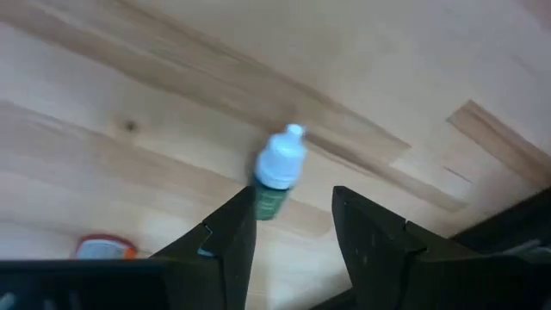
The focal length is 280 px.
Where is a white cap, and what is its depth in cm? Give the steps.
Pixel: (280, 159)
Endpoints: (264, 149), (302, 162)
Size in pixels = √((302 - 264)² + (162 - 149)²) = 40 px
Physical size ≈ 1.7 cm
Depth = focal length · physical size / size in pixels = 280 · 1.7 / 40 = 11.9 cm
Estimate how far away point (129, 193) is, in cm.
14.1
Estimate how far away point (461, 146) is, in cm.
13.0
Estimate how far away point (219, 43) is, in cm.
9.0
